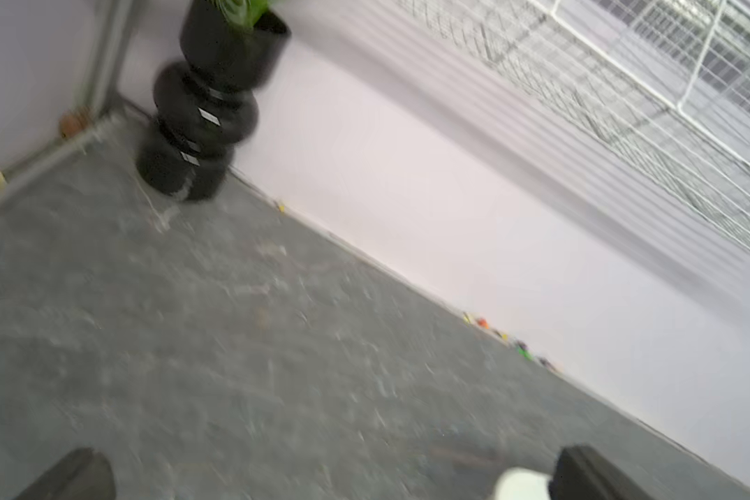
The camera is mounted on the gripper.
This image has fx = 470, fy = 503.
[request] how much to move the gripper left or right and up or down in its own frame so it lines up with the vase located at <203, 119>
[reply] left by 0.107 m, down by 0.038 m
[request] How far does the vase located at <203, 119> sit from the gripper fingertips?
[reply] 0.368 m
